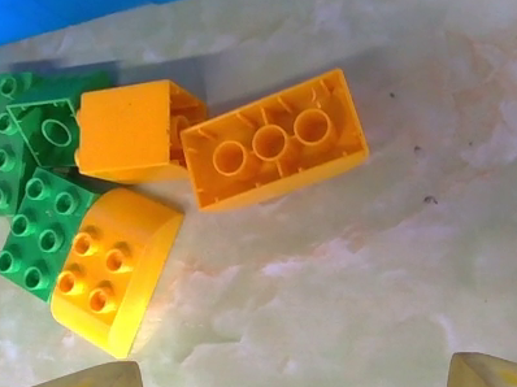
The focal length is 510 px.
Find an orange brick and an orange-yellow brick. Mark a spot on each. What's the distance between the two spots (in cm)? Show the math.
Orange brick: at (130, 124), depth ≈ 18.5 cm
Orange-yellow brick: at (295, 138), depth ≈ 18.0 cm
Difference in the image plane ≈ 6.1 cm
Depth difference = 18.5 − 18.0 = 0.5 cm
Distance = √(difference in the image plane² + depth difference²) = √(6.1² + 0.5²) = 6.1 cm
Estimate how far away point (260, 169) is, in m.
0.186
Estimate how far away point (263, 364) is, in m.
0.191
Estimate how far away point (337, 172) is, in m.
0.182
